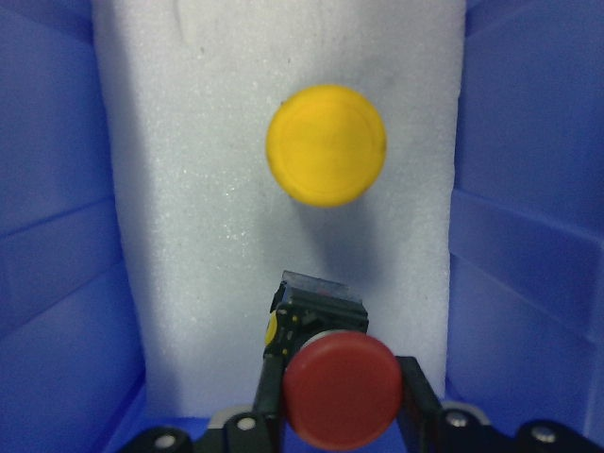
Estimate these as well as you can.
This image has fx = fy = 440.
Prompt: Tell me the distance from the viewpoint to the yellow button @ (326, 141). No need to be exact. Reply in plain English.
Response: Around 16 cm.

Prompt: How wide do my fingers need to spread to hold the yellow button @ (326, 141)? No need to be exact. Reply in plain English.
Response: Approximately 4 cm.

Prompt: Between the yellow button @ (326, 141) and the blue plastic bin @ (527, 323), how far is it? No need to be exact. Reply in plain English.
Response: That's roughly 10 cm.

